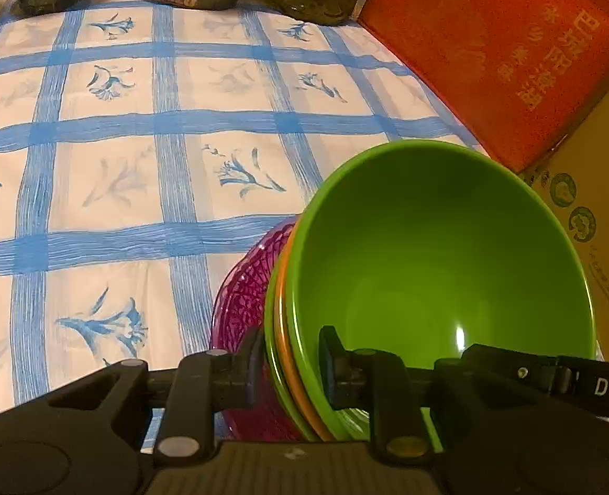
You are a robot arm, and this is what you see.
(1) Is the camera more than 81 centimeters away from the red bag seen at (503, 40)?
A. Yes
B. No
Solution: B. No
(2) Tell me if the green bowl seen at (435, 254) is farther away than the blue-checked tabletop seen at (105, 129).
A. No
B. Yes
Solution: A. No
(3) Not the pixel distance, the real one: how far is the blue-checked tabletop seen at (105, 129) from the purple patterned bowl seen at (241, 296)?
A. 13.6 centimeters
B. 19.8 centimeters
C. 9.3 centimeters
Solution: B. 19.8 centimeters
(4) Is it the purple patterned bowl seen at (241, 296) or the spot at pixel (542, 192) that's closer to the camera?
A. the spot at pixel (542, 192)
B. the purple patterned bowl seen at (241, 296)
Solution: B. the purple patterned bowl seen at (241, 296)
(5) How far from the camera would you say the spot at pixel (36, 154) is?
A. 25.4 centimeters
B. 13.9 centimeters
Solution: A. 25.4 centimeters
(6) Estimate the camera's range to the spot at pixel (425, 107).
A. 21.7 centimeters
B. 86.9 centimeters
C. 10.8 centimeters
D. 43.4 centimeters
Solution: D. 43.4 centimeters
